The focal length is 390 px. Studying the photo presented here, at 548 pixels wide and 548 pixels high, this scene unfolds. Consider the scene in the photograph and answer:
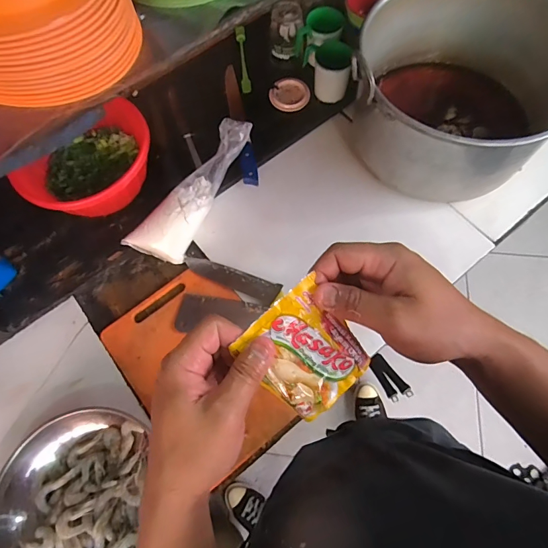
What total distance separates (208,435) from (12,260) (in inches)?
25.37

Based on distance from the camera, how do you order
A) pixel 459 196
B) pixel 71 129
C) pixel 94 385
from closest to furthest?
pixel 71 129 → pixel 94 385 → pixel 459 196

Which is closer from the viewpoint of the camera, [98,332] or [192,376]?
[192,376]

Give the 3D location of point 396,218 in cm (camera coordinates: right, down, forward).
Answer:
(22.0, -10.1, 69.9)

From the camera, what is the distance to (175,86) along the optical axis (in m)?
0.82

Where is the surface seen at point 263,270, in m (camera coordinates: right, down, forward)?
(-0.019, -0.006, 0.682)

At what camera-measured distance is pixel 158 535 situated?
243 mm

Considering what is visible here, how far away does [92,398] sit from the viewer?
23.67 inches

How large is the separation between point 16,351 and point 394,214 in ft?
2.27

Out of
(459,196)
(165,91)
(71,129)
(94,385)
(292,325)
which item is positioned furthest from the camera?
(165,91)

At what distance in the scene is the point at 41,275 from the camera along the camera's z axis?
68.9 centimetres

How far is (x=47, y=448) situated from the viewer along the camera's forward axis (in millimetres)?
562

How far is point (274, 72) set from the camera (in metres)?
0.84

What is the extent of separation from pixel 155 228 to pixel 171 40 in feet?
0.97

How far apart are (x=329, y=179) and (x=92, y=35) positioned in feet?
1.45

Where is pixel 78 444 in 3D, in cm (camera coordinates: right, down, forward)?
(-29.3, 25.6, 58.3)

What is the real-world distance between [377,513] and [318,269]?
19.8cm

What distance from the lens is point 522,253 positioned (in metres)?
1.66

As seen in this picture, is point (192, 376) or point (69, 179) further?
point (69, 179)

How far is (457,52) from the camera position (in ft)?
2.39

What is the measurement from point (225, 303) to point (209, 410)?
1.394 ft

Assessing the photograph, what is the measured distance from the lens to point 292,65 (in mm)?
834

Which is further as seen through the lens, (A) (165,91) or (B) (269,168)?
(A) (165,91)
